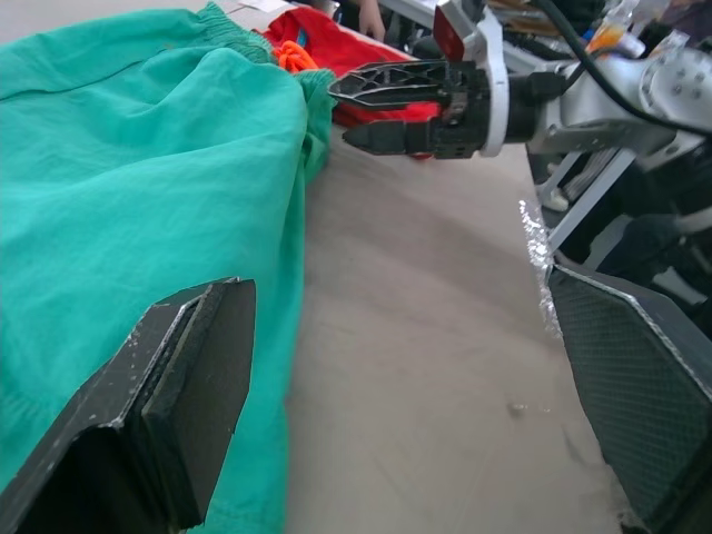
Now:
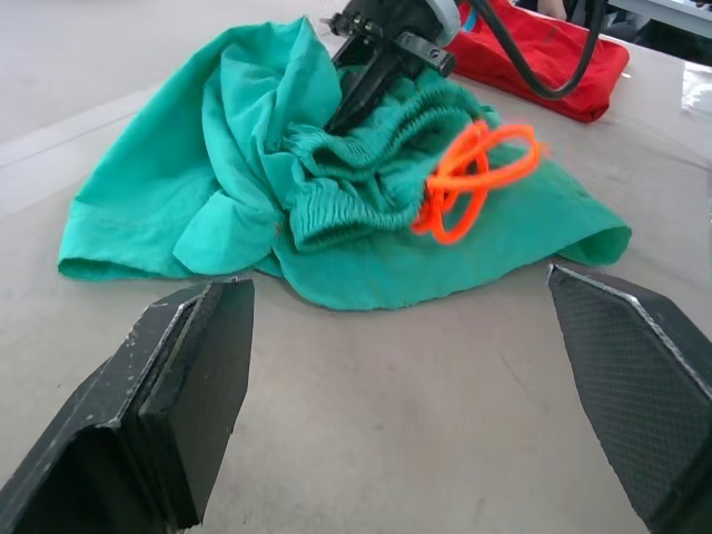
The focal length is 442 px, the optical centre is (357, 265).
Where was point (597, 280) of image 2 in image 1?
on the gripper
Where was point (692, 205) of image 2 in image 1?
[513, 247]
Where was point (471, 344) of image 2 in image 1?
[331, 464]
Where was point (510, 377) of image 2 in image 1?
[375, 499]
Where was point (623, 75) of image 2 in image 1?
hidden
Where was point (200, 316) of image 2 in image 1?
on the gripper
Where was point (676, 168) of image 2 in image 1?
[497, 208]
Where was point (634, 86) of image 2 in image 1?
hidden
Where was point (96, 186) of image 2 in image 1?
out of view
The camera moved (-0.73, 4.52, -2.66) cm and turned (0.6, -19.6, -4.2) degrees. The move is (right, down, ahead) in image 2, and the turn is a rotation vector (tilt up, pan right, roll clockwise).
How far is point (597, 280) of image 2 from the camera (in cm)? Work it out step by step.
Same point in image 1: it moves with the camera, so can't triangulate
Depth ≈ 8.3 cm
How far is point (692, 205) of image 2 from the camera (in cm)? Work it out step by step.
Same point in image 1: (513, 247)
Lens distortion: small
Corrected for the turn = (513, 247) rotated by (-0.6, 19.6, 4.2) degrees = (716, 269)
Shift in y = 269 - 205 = 64 px
Pixels from centre = 269 - 265 = 4 px
Depth = (focal length × move down - pixels from centre × move ahead) / shift = (442 × 4.52 - 4 × (-2.66)) / 64 = (1997.84 - (-10.64)) / 64 = 2008.48 / 64 = 31.4 cm
